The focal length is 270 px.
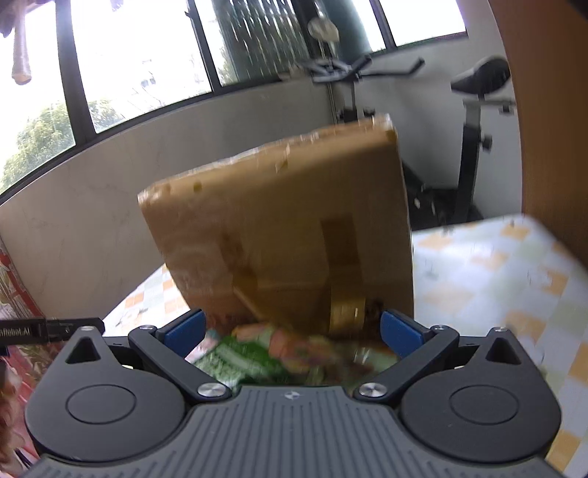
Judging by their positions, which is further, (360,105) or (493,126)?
(360,105)

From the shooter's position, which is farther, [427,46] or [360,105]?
[360,105]

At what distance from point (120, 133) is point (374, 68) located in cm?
124.1

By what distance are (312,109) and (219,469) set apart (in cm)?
159.3

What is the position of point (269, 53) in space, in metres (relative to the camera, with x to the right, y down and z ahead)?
(-0.147, -1.199, 1.404)

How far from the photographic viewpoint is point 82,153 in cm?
87.0

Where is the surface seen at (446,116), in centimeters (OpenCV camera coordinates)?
(65.9, -55.7, 95.7)

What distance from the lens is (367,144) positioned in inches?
7.61

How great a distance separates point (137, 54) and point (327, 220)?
1.476 m

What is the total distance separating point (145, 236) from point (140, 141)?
42.6 centimetres

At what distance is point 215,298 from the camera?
1.076 ft

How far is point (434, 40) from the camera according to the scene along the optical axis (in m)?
0.881

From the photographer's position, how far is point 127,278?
1.094 m

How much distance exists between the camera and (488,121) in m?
0.797

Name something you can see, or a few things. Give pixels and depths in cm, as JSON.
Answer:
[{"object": "exercise bike", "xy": [467, 121], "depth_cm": 68.7}, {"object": "green pack", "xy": [239, 356], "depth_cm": 19.5}]

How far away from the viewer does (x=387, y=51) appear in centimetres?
111.0

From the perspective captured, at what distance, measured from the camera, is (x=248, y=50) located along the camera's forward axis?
1.340 m

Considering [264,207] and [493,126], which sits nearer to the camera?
[264,207]
